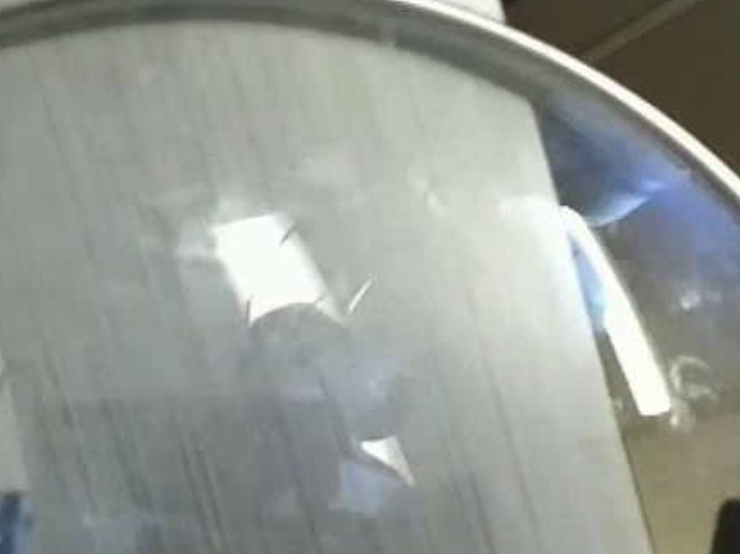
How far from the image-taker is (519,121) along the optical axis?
0.746 ft

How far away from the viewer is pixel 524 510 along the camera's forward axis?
0.225 m

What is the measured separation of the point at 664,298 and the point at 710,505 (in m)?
0.037

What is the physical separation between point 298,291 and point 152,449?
38 mm

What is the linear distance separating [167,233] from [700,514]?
0.345ft

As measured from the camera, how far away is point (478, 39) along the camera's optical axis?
0.741 feet

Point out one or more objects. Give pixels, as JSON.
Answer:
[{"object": "glass lid", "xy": [159, 345]}]

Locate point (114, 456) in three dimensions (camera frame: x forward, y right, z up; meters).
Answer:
(0.212, -0.044, -0.031)

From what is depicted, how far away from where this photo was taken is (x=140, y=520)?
8.37 inches

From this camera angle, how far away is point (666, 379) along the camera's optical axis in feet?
0.755

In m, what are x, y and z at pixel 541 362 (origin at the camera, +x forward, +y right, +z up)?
(0.226, 0.029, -0.015)

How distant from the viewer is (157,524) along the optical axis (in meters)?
0.213

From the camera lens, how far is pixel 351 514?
220 millimetres

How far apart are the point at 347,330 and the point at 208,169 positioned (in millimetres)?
37

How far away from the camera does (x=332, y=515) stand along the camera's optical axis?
21.9 centimetres
